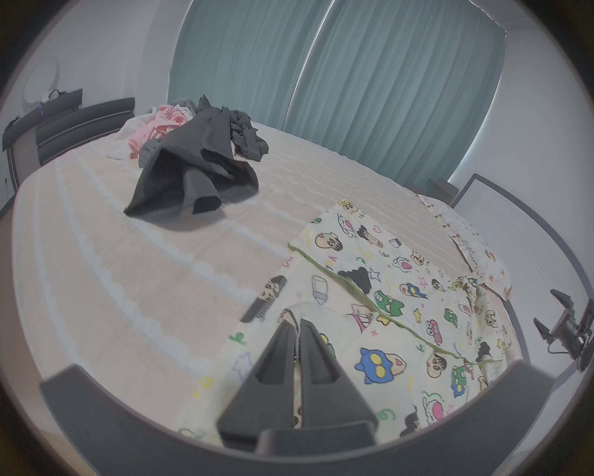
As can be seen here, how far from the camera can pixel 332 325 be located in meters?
0.145

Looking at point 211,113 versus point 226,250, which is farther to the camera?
point 211,113

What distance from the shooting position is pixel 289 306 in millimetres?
153

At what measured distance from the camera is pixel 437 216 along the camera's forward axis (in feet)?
2.330

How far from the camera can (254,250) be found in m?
0.196

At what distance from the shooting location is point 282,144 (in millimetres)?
705

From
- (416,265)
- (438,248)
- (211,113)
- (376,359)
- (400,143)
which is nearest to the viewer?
(376,359)

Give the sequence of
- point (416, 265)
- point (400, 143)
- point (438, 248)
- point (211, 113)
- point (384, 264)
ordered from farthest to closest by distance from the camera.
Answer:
point (400, 143)
point (438, 248)
point (211, 113)
point (416, 265)
point (384, 264)

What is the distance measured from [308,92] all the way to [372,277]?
5.069ft

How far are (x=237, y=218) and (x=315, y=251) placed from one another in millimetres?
124

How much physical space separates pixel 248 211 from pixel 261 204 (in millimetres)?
32

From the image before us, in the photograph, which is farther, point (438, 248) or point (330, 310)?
point (438, 248)

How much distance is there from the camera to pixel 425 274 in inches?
10.70

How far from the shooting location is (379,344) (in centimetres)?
14.5

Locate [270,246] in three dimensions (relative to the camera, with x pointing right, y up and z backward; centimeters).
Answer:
(-3.4, -1.1, -20.9)

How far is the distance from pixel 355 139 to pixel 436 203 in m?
0.852

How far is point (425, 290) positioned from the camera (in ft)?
0.782

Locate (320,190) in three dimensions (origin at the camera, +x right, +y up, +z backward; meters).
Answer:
(0.066, 0.125, -0.408)

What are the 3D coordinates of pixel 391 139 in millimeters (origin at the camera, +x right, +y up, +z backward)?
(832, 857, -1128)

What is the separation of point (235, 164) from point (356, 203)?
319mm

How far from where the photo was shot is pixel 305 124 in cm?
124.1

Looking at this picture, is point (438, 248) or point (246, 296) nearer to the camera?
point (246, 296)

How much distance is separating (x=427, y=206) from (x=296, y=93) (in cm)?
135.1
